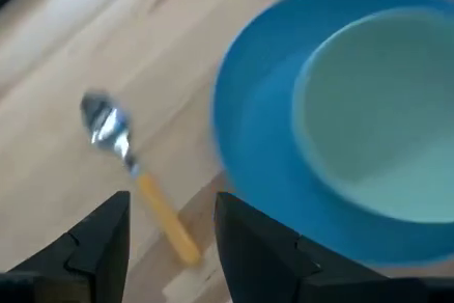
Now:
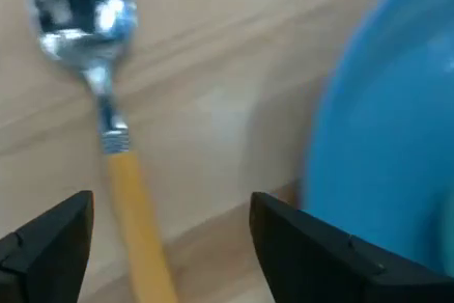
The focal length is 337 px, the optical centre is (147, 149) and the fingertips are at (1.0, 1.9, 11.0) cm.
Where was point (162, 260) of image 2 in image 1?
[179, 223]
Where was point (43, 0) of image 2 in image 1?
[88, 120]
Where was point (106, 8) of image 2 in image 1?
[111, 117]
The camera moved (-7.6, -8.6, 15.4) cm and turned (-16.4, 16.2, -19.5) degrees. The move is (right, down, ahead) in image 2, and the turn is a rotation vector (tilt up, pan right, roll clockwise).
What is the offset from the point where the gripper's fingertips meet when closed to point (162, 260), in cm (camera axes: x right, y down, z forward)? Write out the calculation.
Match in image 1: (179, 223)
Lens distortion: small
With the camera's turn undone = (179, 223) rotated by (16.4, -16.2, 19.5) degrees = (74, 117)
Parallax in y = 117 - 260 = -143 px
Pixels from centre = 117 - 149 = -32 px
Depth = (focal length * move down - pixels from centre * move ahead) / parallax = (337 * (-8.6) - (-32) * 15.4) / (-143) = (-2898.2 - (-492.8)) / (-143) = -2405.4 / (-143) = 16.8 cm
Right of the camera = (x - centre x) * depth / focal length = (162 - 147) * 16.8 / 337 = 0.7 cm
Down from the camera = (y - centre y) * depth / focal length = (260 - 149) * 16.8 / 337 = 5.5 cm
Offset = (right, down, depth) - fingertips = (0.7, 5.5, 16.8) - (1.0, 1.9, 11.0) = (-0.3, 3.6, 5.8) cm
Between the fingers? no
